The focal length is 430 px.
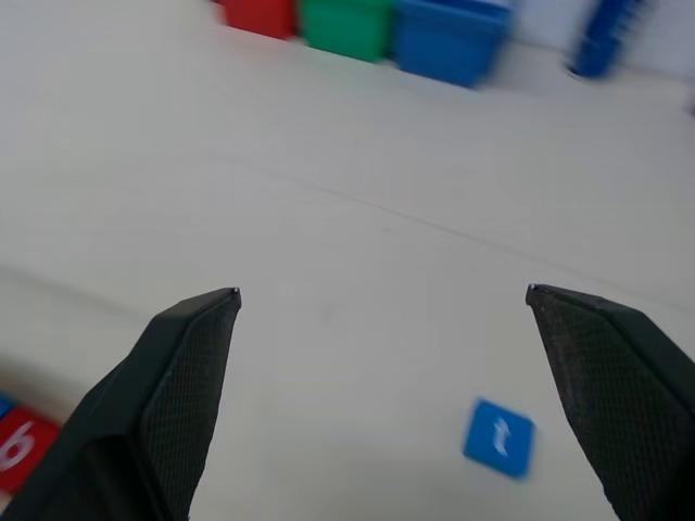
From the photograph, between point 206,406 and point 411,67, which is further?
point 411,67

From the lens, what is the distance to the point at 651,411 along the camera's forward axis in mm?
63

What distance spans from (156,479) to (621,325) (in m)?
0.078

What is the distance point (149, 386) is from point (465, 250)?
0.942 feet

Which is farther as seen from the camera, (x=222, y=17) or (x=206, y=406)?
(x=222, y=17)

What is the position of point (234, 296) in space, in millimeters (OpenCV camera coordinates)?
(-26, 8, 101)

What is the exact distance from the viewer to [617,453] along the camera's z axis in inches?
2.79

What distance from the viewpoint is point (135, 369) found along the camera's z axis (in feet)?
0.213

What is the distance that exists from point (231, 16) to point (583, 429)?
2.060 feet

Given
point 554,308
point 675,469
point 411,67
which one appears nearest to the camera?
point 675,469

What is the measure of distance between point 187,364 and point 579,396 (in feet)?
0.240

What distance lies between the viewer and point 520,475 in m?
0.207

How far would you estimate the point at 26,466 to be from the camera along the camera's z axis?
0.192 m

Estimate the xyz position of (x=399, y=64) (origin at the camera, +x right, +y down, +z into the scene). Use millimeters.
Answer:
(68, -241, 521)

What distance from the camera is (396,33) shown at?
1.635 feet

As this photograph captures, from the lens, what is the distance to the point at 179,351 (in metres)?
0.069

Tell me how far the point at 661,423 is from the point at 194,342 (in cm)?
7.4

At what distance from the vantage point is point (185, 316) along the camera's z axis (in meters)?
0.077

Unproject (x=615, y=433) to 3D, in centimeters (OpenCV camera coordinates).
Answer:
(4.6, 2.9, 7.1)

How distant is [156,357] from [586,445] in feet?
0.257

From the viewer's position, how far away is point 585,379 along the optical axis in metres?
0.080

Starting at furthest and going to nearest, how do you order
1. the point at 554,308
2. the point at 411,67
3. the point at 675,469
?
the point at 411,67, the point at 554,308, the point at 675,469

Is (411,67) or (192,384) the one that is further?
(411,67)
